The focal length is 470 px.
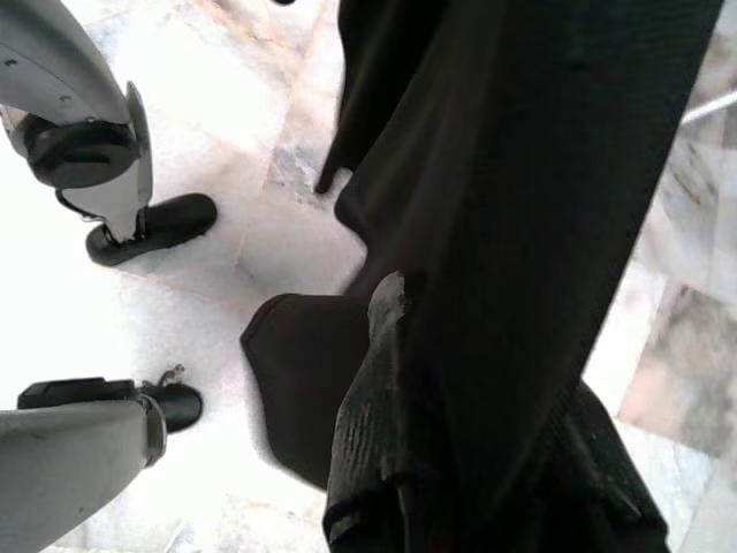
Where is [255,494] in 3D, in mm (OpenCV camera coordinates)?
(-160, 319, 661)

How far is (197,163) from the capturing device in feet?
2.418

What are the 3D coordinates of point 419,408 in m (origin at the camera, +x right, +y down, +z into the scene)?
(0.007, 0.018, 0.062)

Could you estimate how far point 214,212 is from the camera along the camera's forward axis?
0.712 m

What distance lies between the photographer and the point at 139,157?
0.396 metres

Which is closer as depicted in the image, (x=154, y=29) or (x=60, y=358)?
(x=60, y=358)

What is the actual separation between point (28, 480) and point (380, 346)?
0.225 meters

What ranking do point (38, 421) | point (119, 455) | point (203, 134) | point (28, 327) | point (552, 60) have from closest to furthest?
point (552, 60) → point (38, 421) → point (119, 455) → point (28, 327) → point (203, 134)

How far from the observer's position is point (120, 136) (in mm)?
356

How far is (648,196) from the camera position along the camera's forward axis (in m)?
0.065

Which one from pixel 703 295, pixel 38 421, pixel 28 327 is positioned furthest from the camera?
pixel 703 295

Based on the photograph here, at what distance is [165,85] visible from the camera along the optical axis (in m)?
0.749

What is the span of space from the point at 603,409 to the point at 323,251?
69.7 cm

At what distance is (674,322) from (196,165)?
0.931 metres

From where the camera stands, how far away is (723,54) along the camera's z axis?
1072 mm

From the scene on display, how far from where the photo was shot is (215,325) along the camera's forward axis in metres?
0.689

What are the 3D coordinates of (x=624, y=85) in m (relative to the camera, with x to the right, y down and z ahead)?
(0.034, -0.025, 0.061)

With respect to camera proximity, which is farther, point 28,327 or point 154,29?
point 154,29

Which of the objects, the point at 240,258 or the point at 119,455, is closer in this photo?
the point at 119,455

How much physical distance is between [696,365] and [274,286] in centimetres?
82.2

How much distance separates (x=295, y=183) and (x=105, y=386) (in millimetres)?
482

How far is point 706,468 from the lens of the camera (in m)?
0.866
